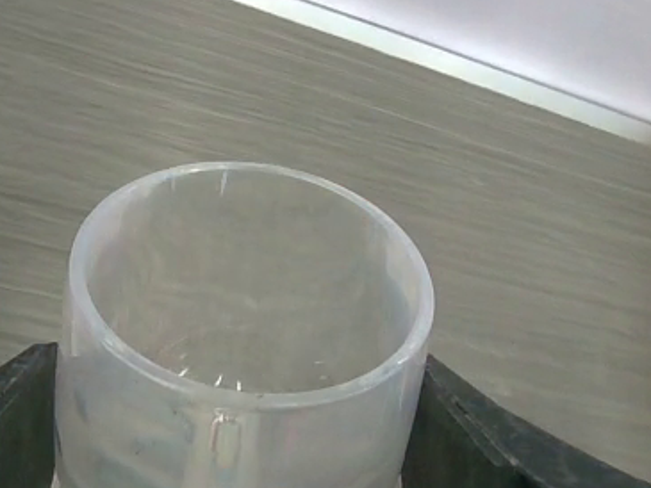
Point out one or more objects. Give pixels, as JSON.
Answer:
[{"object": "clear wine glass", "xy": [243, 373]}]

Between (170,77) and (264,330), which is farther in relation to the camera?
(170,77)

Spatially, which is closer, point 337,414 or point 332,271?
point 337,414

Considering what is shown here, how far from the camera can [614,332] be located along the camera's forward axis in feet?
1.741

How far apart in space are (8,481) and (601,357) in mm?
487

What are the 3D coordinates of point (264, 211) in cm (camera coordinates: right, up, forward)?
(-1.2, 0.6, 13.8)

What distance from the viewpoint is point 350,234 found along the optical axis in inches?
5.25

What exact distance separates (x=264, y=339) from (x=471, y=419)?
5.4cm

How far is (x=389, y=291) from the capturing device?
128 mm

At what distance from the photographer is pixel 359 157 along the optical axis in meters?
0.475

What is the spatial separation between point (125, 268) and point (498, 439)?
0.238ft

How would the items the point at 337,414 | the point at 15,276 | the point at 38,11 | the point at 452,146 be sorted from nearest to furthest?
the point at 337,414 → the point at 15,276 → the point at 38,11 → the point at 452,146

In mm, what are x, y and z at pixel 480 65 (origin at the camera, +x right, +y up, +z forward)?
(110, 128, 528)

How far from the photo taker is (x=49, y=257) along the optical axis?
0.384 m

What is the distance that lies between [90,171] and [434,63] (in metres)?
0.255

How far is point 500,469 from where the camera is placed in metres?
0.090

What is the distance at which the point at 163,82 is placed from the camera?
0.431 metres

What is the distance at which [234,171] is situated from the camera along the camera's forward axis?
13.5 cm
